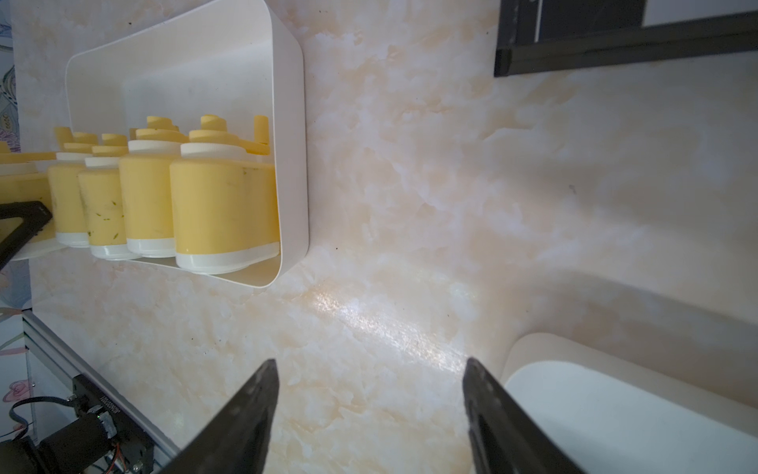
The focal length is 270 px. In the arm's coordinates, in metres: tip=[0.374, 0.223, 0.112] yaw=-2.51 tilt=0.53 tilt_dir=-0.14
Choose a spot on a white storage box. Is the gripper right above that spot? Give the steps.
White storage box: pixel (217, 61)
Where the gripper would land: (427, 291)
Error right in the picture ≈ -0.193 m
Error up in the picture ≈ 0.173 m
Picture right, in the arm's axes = (cos(yaw), sin(yaw)) = (cos(-2.51), sin(-2.51)) = (-0.807, -0.590)
Picture up, in the arm's axes = (-sin(yaw), cos(yaw)) = (0.590, -0.807)
Move = error right × picture right + error up × picture up = -0.193 × (-0.807, -0.590) + 0.173 × (0.590, -0.807) = (0.258, -0.026) m
New position = tip + move = (0.374, 0.223) + (0.258, -0.026) = (0.632, 0.197) m
Distance to move = √(0.258² + (-0.026)²) = 0.259 m
Lined up (within 0.02 m)? 0.259 ≥ 0.02, so no
